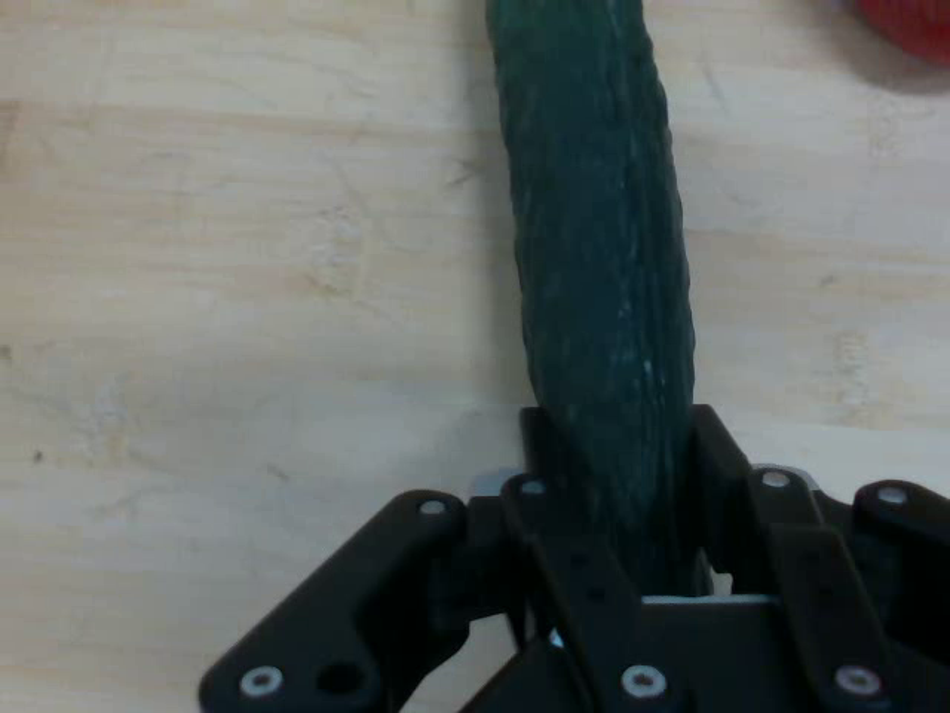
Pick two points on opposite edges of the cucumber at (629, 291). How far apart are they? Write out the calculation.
Physical span ~ 3.4 cm
Opposite edges: (522, 304), (688, 285)
Span in pixels = sqrt((688 - 522)**2 + (304 - 285)**2) = 167 px
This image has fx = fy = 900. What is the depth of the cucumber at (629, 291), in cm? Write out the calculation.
Distance from the camera = focal length * physical span / span in pixels = 900 * 3.4 / 167 = 18.3 cm
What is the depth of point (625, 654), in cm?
9.9
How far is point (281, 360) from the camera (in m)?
0.23
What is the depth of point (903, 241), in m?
0.23
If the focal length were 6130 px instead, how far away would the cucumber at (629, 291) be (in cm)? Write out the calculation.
Distance from the camera = focal length * physical span / span in pixels = 6130 * 3.4 / 167 = 124.8 cm
